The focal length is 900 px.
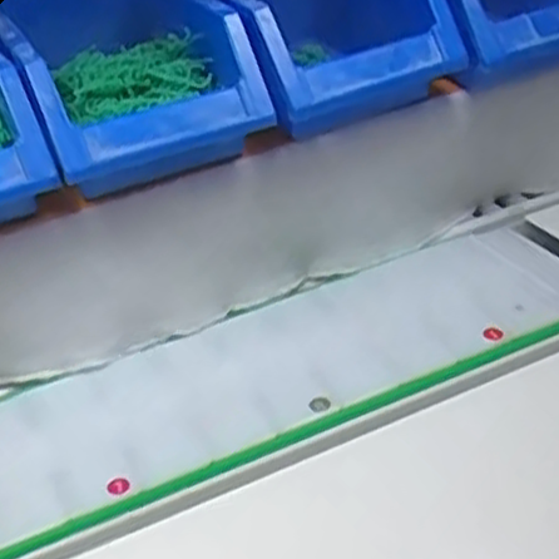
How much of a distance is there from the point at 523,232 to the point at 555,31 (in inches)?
5.36

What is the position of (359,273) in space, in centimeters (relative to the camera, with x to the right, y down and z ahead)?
(5.3, -0.4, 60.2)

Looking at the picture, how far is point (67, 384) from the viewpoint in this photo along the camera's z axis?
52.3 centimetres

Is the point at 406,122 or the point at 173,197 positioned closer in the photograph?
the point at 173,197

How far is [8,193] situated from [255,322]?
0.171 metres

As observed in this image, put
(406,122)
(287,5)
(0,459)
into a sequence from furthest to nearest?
(287,5)
(406,122)
(0,459)

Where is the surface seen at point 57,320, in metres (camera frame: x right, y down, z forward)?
(-0.131, 0.024, 0.533)

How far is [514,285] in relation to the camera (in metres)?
0.567

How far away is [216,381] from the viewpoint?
507 millimetres

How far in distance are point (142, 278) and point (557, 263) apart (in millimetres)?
269

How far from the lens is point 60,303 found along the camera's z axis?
1.742 feet

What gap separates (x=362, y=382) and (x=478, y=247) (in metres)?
0.163

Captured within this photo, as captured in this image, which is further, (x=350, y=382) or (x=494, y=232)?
(x=494, y=232)

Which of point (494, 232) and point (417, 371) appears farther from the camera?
point (494, 232)

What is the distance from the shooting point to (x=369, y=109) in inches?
22.37

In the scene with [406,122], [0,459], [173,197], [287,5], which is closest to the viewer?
[0,459]

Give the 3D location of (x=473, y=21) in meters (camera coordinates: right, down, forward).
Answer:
(0.118, -0.157, 0.559)

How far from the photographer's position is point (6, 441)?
1.570 feet

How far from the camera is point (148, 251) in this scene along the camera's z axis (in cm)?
53.9

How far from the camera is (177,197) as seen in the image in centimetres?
53.3

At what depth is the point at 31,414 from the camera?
49.9 cm

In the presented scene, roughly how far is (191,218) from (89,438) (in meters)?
0.145

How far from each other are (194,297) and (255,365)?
2.60 inches
